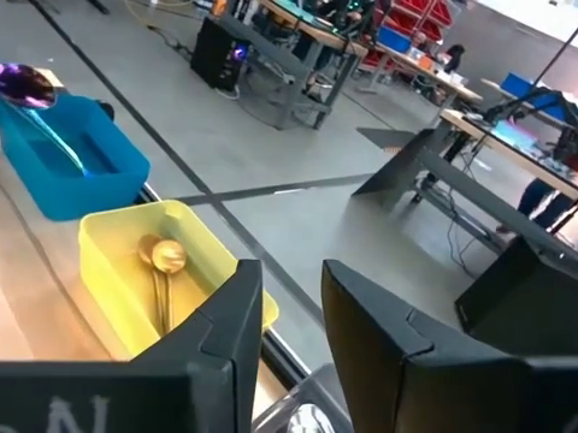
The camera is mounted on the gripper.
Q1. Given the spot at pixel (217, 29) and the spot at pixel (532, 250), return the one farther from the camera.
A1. spot at pixel (217, 29)

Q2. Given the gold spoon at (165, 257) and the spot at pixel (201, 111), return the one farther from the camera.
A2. spot at pixel (201, 111)

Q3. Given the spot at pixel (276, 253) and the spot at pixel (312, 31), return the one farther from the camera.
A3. spot at pixel (312, 31)

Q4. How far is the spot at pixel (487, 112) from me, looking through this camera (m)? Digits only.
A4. 2.77

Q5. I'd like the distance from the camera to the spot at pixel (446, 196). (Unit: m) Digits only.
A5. 3.02

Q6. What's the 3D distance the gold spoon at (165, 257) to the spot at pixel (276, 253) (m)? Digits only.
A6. 1.59

